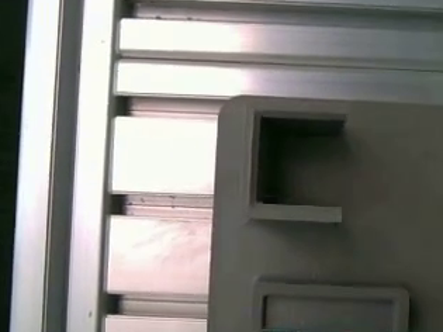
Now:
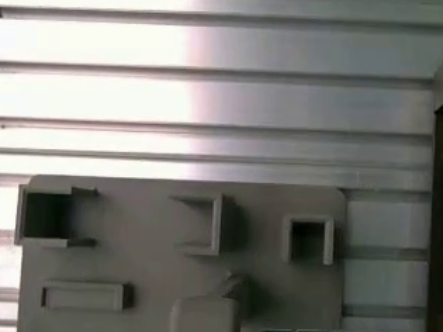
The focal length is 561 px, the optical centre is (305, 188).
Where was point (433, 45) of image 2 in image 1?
out of view
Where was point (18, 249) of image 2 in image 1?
[203, 227]
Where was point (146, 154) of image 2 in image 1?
[416, 64]
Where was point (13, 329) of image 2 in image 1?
out of view
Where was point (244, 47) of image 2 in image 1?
out of view
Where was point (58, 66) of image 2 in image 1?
out of view
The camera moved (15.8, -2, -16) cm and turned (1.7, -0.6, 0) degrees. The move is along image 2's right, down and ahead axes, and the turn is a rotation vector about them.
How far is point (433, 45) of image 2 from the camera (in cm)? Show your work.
In image 1: out of view, so can't triangulate
Depth by eye: about 39.4 cm
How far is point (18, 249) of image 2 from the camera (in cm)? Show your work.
In image 1: (203, 227)
Lens distortion: small
With the camera's turn undone = (203, 227) rotated by (-1.7, 0.6, 0) degrees = (209, 244)
Shift in x = 209 - 18 = 191 px
Pixels from centre = 209 - 305 = -96 px
Depth = (focal length * move right - pixels from centre * move ahead) / shift = (561 * 15.8 - (-96) * (-16)) / 191 = (8863.8 - 1536) / 191 = 7327.8 / 191 = 38.4 cm
